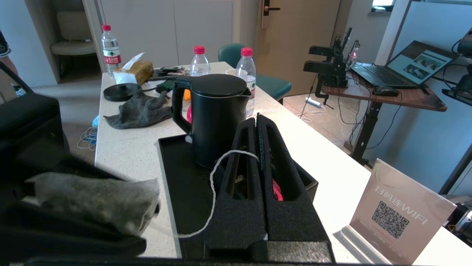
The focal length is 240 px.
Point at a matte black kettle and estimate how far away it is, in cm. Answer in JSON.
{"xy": [220, 91], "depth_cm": 47.8}
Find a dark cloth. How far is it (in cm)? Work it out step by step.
Location: (143, 112)
Edge pixels: (105, 118), (164, 102)
Size in the image = √((164 - 105)² + (118 - 102)²) = 61 px
Actual size ≈ 18.8 cm
Distance from the camera = focal length · actual size / size in the image = 240 · 18.8 / 61 = 74.0 cm
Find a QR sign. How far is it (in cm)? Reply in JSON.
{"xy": [389, 219], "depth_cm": 35.0}
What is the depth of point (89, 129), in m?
2.346
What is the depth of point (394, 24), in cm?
143.5
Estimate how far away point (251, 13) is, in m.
2.149
